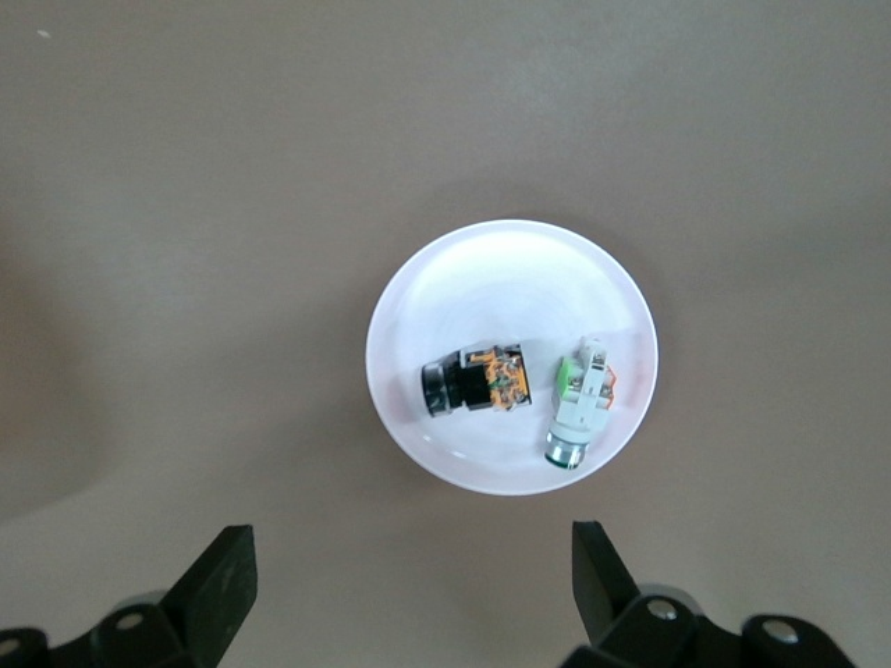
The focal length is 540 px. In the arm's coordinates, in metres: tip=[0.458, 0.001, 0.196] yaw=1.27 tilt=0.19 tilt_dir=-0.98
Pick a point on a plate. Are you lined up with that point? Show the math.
Plate: pixel (526, 284)
Spot straight below the gripper: (465, 347)
Offset right in the image ≈ 0.040 m
Offset up in the image ≈ 0.043 m
Image right, in the arm's axes = (cos(yaw), sin(yaw)) = (cos(1.27), sin(1.27)) = (0.296, 0.955)
Image up, in the arm's axes = (-sin(yaw), cos(yaw)) = (-0.955, 0.296)
Move = offset right × image right + offset up × image up = 0.040 × (0.296, 0.955) + 0.043 × (-0.955, 0.296) = (-0.029, 0.051) m
Target = tip + move = (0.458, 0.001) + (-0.029, 0.051) = (0.429, 0.052) m
Distance to move = √((-0.029)² + 0.051²) = 0.059 m
Lined up (within 0.02 m)? 0.059 ≥ 0.02, so no
